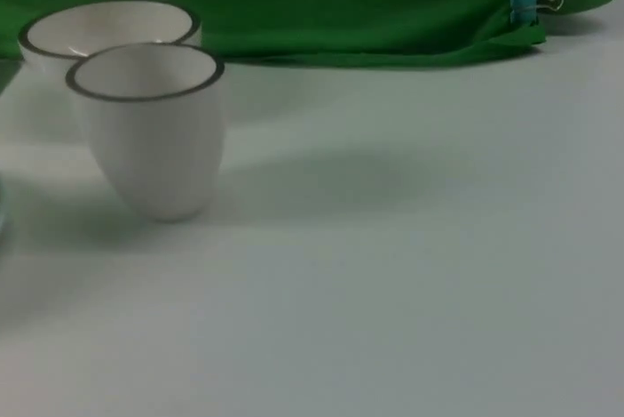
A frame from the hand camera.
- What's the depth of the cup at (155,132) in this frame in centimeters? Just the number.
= 38.9
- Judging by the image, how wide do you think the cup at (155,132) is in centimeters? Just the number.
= 6.9
